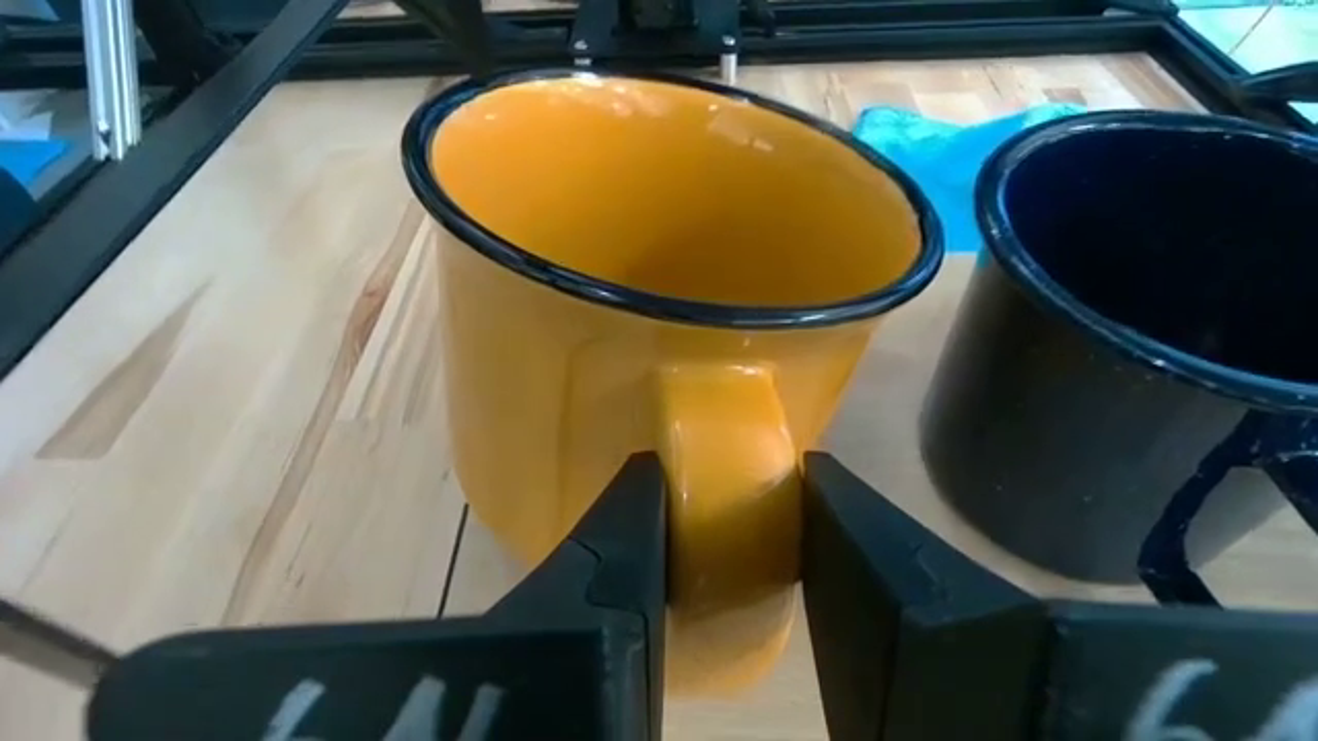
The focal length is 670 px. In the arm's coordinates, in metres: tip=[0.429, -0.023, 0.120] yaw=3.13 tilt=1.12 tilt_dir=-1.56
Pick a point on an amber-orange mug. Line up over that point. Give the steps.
Amber-orange mug: at (620, 412)
Spot straight below the gripper: (736, 485)
Offset right in the image ≈ -0.018 m
Offset up in the image ≈ 0.008 m
Image right, in the arm's axes = (cos(yaw), sin(yaw)) = (cos(3.13), sin(3.13)) = (-1.000, 0.012)
Image up, in the arm's axes = (-sin(yaw), cos(yaw)) = (-0.012, -1.000)
Move = offset right × image right + offset up × image up = -0.018 × (-1.000, 0.012) + 0.008 × (-0.012, -1.000) = (0.018, -0.008) m
Target = tip + move = (0.429, -0.023) + (0.018, -0.008) = (0.447, -0.031) m
Distance to move = √(0.018² + (-0.008)²) = 0.01970 m
Lined up already (within 0.02 m)? 0.01970 < 0.02, so yes
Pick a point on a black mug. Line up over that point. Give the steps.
Black mug: at (1154, 353)
Spot straight below the gripper: (736, 485)
Offset right in the image ≈ 0.082 m
Offset up in the image ≈ 0.028 m
Image right, in the arm's axes = (cos(yaw), sin(yaw)) = (cos(3.13), sin(3.13)) = (-1.000, 0.012)
Image up, in the arm's axes = (-sin(yaw), cos(yaw)) = (-0.012, -1.000)
Move = offset right × image right + offset up × image up = 0.082 × (-1.000, 0.012) + 0.028 × (-0.012, -1.000) = (-0.082, -0.027) m
Target = tip + move = (0.429, -0.023) + (-0.082, -0.027) = (0.347, -0.050) m
Distance to move = √((-0.082)² + (-0.027)²) = 0.086 m
Lined up already (within 0.02 m)? 0.086 ≥ 0.02, so no
